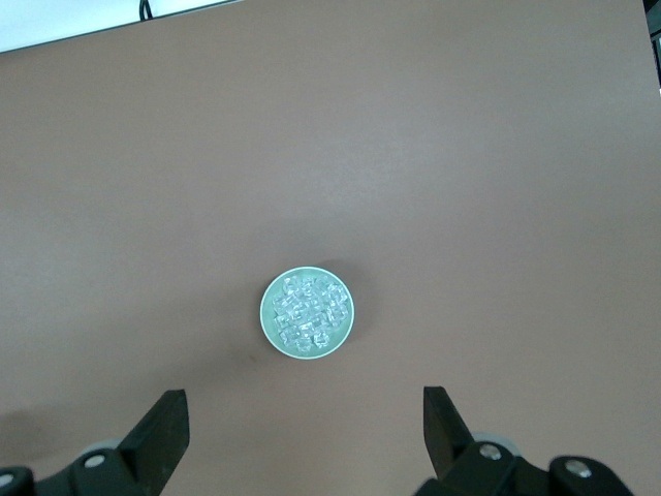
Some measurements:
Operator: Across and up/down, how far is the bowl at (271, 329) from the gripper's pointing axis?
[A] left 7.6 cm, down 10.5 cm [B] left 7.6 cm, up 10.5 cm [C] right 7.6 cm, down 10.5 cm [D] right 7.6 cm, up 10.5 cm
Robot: [A] left 7.6 cm, down 10.5 cm
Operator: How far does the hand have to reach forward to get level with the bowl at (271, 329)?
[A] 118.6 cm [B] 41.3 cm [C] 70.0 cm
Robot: [B] 41.3 cm
